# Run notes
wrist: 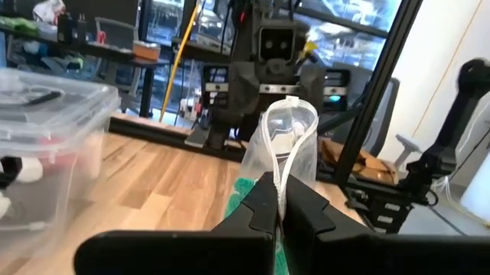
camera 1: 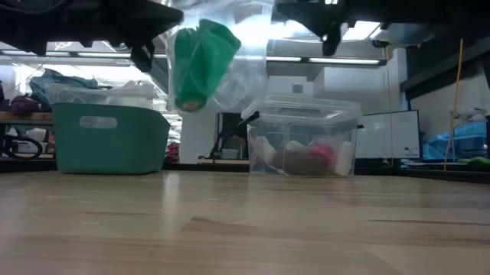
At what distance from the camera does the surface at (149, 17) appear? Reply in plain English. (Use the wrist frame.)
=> It's roughly 3.18 m from the lens.
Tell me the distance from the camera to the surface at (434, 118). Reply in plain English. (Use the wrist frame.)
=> Estimated at 3.17 m.
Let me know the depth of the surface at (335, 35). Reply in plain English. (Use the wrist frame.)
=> 3.22 m or so.
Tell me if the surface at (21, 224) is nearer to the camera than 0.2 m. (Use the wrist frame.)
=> no
